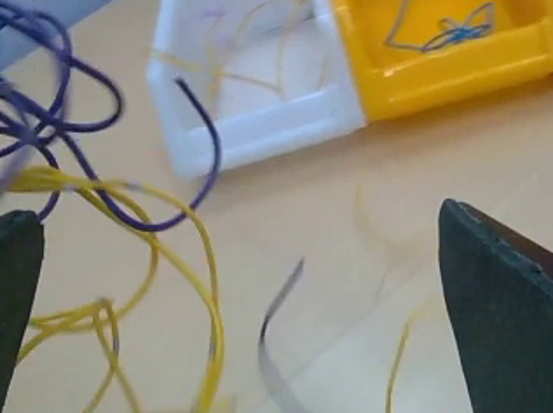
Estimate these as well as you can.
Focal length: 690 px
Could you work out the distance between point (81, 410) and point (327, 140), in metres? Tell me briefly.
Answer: The straight-line distance between point (81, 410) and point (327, 140) is 0.198 metres.
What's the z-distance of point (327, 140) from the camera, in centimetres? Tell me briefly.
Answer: Along the camera's viewing axis, point (327, 140) is 40.7 centimetres out.
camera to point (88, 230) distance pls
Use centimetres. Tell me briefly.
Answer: In this image, the depth of point (88, 230) is roughly 46.1 centimetres.
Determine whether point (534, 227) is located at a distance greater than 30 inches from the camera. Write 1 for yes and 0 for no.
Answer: 0
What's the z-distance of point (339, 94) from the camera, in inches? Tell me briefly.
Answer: Point (339, 94) has a depth from the camera of 15.4 inches.
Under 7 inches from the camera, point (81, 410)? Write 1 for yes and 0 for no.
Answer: 0
